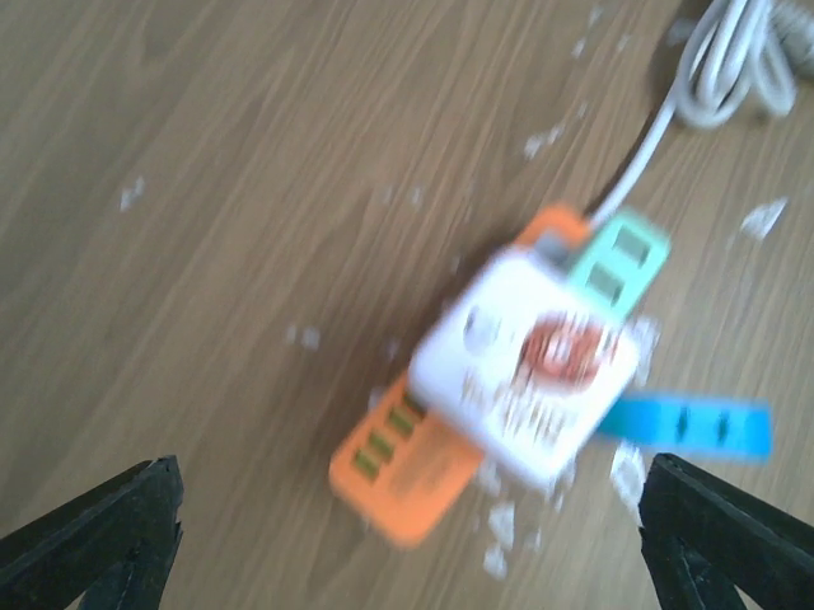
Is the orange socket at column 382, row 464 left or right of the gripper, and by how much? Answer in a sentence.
The sideways correction needed to align the end effector with the orange socket at column 382, row 464 is 1cm to the left.

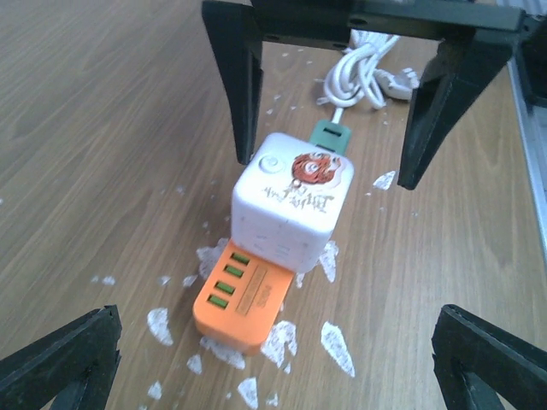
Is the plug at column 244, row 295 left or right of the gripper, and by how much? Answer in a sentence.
The sideways correction needed to align the end effector with the plug at column 244, row 295 is 2cm to the left.

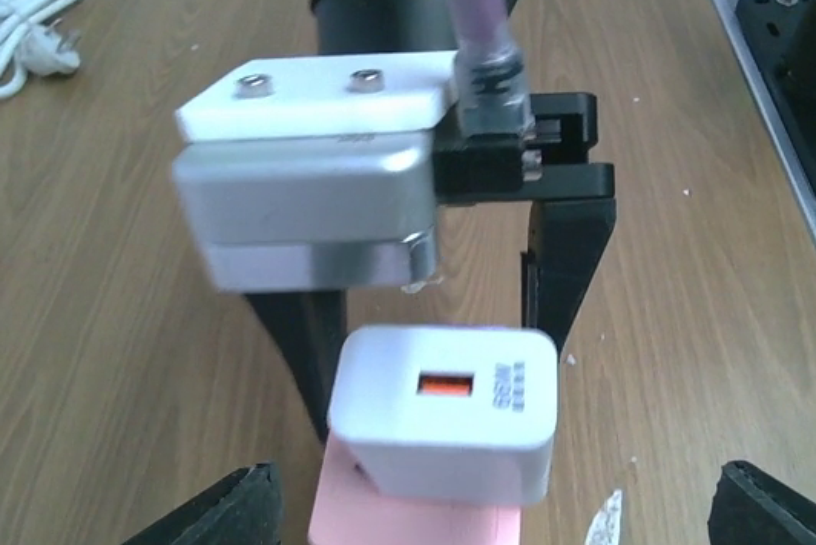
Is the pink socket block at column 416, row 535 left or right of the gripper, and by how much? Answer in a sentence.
The sideways correction needed to align the end effector with the pink socket block at column 416, row 535 is 2cm to the left.

